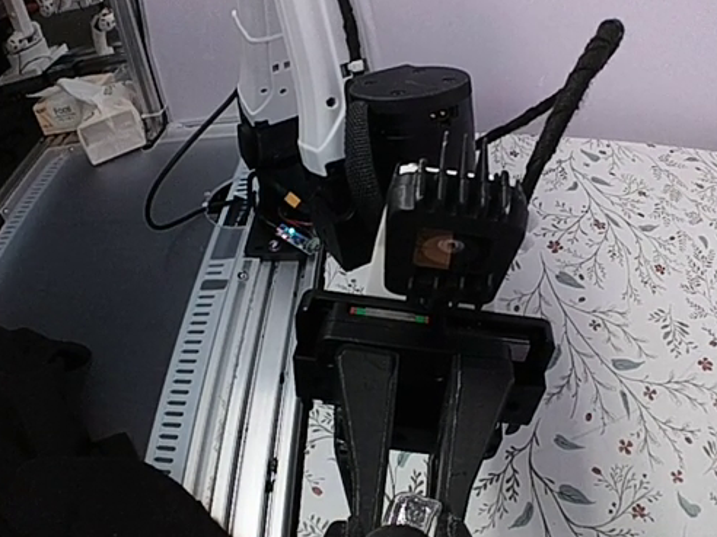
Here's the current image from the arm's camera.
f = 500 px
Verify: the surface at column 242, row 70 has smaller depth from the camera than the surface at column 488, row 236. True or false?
false
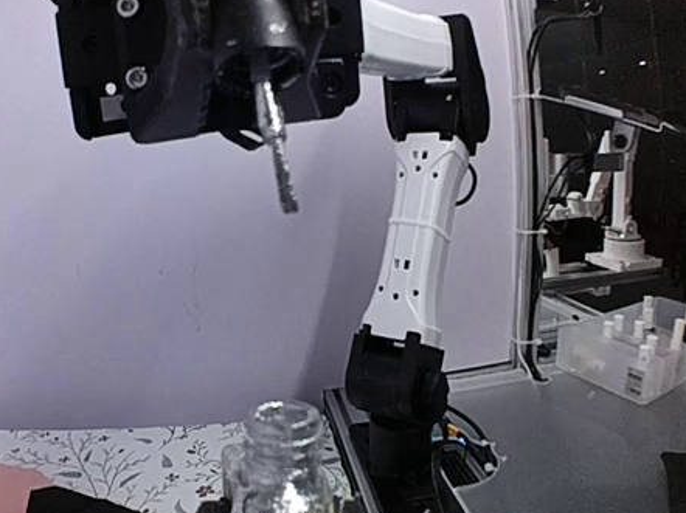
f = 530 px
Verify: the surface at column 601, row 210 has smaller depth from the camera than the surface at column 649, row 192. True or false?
true
